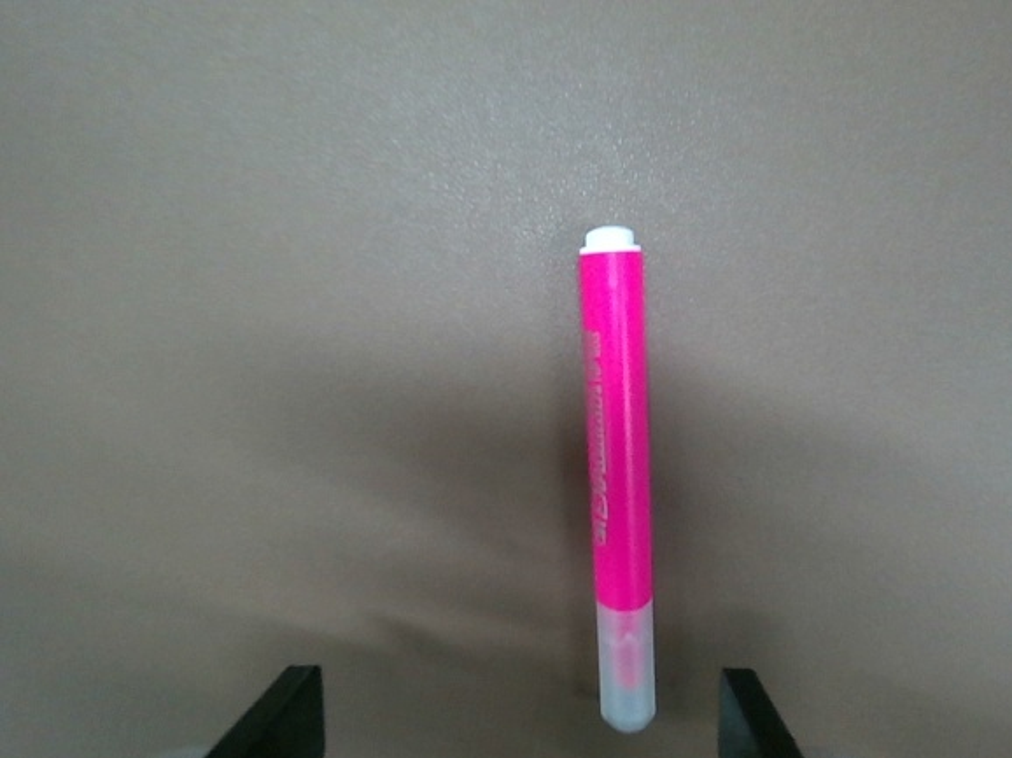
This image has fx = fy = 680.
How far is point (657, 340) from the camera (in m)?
0.167
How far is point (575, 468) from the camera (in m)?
0.174
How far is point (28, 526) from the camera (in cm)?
17.6
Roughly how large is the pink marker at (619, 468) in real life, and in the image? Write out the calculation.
Real size ≈ 12.7 cm
Edges: (609, 226), (631, 730)
Size in the image = √((631 - 609)² + (730 - 226)²) = 504 px
